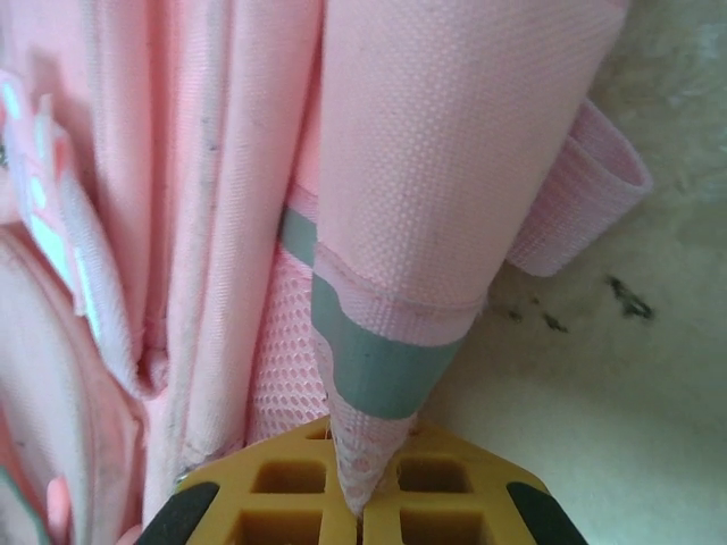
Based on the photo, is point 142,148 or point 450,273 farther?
point 142,148

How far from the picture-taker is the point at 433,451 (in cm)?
7.3

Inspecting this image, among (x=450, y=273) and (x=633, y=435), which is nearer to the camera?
(x=450, y=273)

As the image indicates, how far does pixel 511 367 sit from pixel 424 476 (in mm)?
46

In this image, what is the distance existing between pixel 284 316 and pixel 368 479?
4.0 centimetres

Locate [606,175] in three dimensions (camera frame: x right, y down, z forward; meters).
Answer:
(0.041, -0.016, 0.074)

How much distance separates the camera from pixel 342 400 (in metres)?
0.066

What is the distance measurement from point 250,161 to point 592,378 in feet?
0.278

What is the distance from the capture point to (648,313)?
9.0 cm

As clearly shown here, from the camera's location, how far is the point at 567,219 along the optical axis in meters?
0.080

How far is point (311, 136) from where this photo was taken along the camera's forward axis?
81 millimetres

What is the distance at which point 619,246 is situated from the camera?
0.302 ft

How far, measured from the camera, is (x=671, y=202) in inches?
3.38

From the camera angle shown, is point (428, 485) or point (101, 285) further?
point (101, 285)

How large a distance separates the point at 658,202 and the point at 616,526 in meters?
0.070

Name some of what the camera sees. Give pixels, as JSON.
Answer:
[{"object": "grey band", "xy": [386, 365]}]

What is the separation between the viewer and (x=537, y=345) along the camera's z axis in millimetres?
105

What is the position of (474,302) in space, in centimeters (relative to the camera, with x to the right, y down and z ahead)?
(1.6, 0.4, 6.1)
